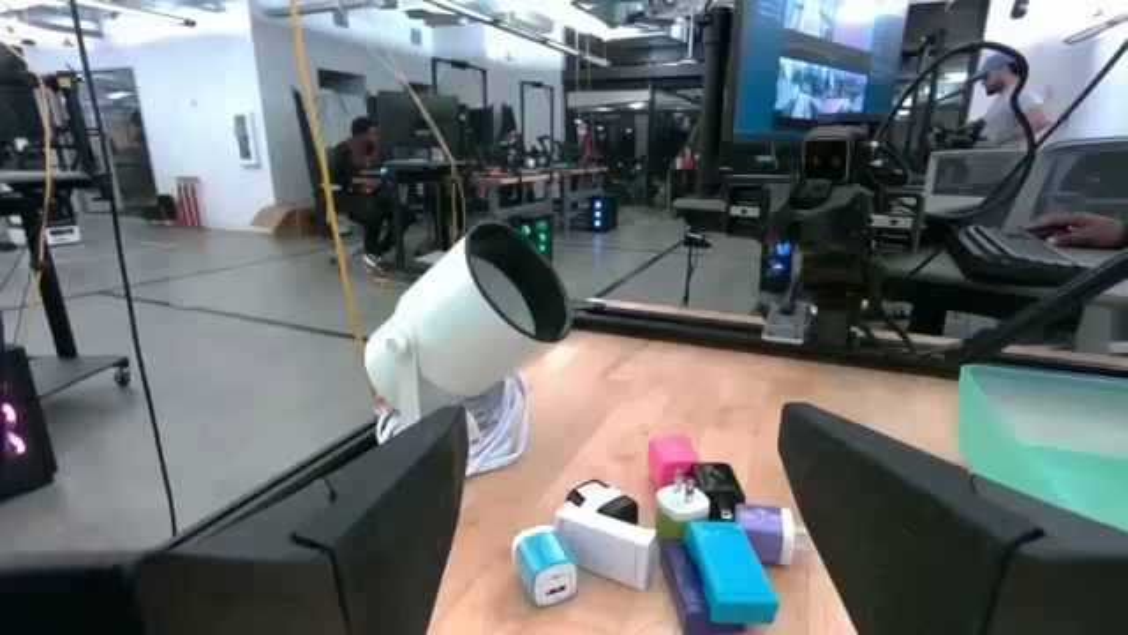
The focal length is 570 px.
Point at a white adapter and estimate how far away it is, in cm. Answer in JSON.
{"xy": [612, 545], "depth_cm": 34.4}
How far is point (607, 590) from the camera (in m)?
0.341
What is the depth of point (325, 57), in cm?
576.6
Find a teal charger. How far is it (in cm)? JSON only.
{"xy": [742, 598], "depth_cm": 29.8}
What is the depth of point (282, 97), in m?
6.124
